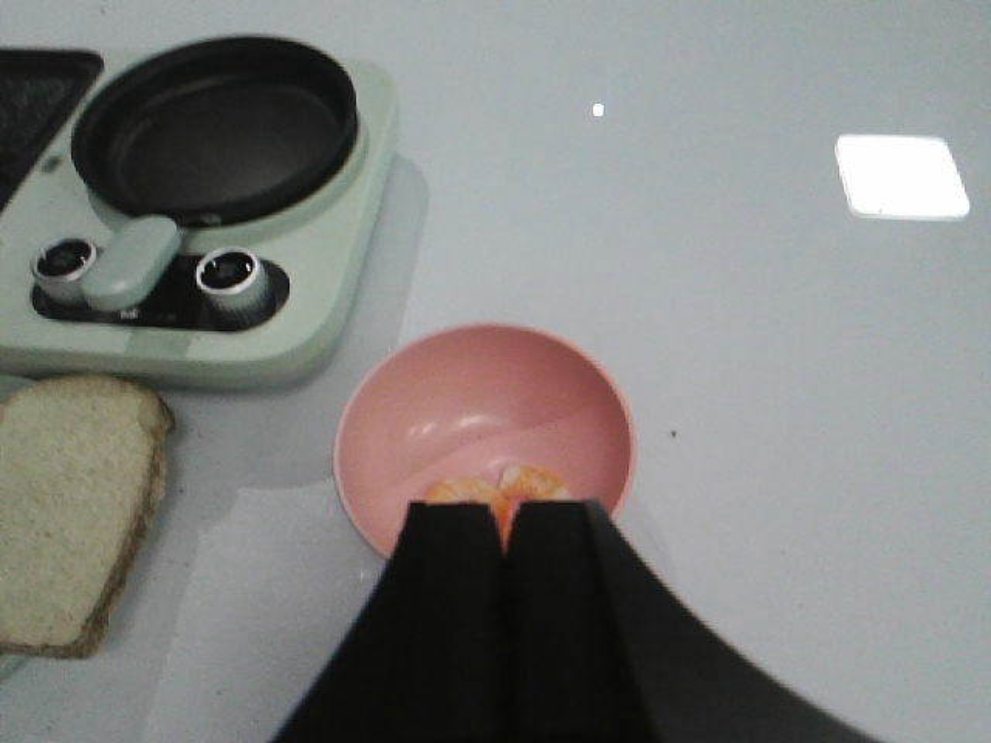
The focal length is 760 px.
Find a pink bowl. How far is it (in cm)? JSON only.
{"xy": [473, 401], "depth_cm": 39.7}
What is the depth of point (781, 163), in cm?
52.6
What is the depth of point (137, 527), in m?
0.351
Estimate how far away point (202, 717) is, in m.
0.337
